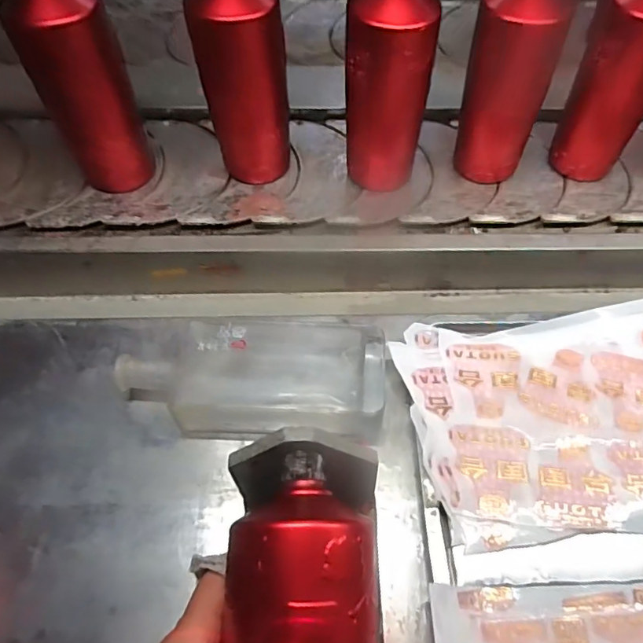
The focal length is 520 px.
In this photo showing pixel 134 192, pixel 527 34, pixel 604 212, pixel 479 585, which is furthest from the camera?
pixel 134 192

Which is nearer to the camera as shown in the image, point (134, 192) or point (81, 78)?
point (81, 78)

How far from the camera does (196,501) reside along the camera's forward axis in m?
0.425

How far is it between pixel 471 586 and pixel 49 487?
1.121 ft

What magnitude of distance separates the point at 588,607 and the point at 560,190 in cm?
43.5

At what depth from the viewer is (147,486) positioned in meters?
0.433

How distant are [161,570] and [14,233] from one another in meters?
0.396

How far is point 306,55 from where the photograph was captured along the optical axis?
772mm

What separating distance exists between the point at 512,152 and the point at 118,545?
54.3 cm

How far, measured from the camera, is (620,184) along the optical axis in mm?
588

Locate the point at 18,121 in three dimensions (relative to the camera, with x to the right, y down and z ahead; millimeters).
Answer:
(-387, -256, 701)

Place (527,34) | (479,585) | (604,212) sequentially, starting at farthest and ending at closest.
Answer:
(604,212) > (527,34) > (479,585)

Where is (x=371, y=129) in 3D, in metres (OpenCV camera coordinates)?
(0.053, -0.200, 0.542)

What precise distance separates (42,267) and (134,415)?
0.227 meters

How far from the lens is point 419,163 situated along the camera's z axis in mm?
622

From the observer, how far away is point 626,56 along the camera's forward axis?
0.479 meters

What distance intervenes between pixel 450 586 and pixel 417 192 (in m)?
0.409

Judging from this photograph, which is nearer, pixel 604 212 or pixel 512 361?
pixel 512 361

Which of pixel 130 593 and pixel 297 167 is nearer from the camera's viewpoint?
pixel 130 593

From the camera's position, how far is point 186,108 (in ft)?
2.323

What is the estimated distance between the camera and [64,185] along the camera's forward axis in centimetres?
63.3

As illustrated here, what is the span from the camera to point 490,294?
577 millimetres

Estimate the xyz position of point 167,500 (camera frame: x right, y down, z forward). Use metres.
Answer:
(-0.124, 0.145, 0.425)
